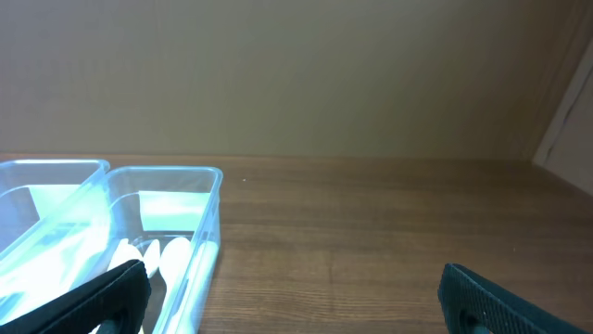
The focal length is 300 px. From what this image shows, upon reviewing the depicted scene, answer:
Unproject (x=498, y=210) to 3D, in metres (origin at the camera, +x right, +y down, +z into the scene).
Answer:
(0.326, 0.070, 0.473)

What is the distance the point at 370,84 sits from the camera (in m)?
0.568

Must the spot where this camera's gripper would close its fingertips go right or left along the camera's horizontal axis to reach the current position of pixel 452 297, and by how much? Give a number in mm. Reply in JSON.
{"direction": "right", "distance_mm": 47}

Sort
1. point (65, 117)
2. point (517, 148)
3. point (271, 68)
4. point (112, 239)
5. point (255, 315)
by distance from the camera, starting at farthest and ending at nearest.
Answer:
point (517, 148) → point (65, 117) → point (271, 68) → point (112, 239) → point (255, 315)

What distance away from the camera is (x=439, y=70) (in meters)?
0.558

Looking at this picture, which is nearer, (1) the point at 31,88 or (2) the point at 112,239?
(2) the point at 112,239

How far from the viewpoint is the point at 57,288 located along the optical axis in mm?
306

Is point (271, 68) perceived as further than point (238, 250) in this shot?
Yes

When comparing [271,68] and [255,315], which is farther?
[271,68]

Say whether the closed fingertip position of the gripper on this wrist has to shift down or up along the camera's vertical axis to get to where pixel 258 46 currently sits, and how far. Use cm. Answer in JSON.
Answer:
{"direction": "up", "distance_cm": 24.7}

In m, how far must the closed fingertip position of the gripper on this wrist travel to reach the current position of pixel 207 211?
0.208

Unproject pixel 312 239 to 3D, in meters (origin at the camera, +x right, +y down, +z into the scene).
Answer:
(0.025, 0.097, 0.395)

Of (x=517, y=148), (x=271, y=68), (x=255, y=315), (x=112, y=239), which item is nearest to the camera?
(x=255, y=315)

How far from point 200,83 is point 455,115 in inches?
19.80

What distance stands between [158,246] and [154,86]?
336mm

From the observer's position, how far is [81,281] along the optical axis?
315mm

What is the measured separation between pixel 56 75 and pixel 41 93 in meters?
0.052

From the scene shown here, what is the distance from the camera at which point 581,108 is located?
55.4cm

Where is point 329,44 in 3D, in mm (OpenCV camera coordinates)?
(63, -216, 533)

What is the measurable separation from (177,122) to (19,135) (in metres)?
0.328

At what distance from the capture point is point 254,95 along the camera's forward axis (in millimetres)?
575

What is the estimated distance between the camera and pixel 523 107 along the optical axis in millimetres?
592

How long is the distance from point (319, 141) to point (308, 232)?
0.257 meters

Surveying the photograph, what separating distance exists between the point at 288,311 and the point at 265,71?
0.412 metres

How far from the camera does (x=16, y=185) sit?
36.1 centimetres

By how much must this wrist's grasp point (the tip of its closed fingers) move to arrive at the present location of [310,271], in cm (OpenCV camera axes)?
(2.0, 8.6, 24.9)

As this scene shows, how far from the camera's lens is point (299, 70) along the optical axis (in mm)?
554
